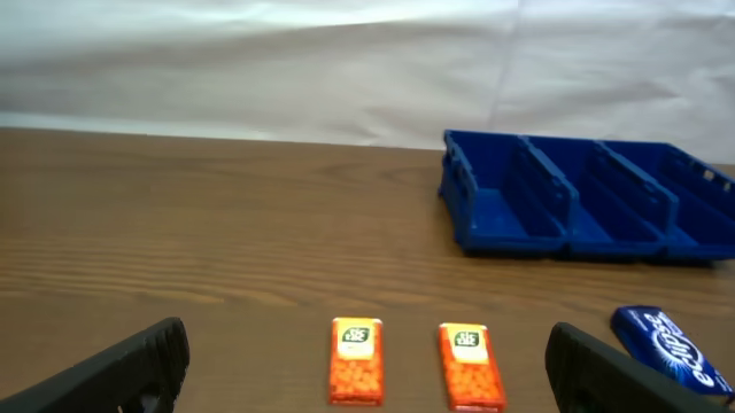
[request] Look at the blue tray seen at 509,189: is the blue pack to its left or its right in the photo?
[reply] Right.
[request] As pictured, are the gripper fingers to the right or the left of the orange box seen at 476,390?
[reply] Left.
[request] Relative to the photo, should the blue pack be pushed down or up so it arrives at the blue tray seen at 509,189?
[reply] Up.
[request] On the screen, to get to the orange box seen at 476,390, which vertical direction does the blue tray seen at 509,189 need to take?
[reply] Down.
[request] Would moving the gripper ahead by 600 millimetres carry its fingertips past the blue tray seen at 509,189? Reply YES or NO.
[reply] YES.
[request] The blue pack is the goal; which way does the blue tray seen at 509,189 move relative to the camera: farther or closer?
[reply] Closer.
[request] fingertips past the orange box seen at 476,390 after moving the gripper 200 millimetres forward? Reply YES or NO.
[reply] YES.
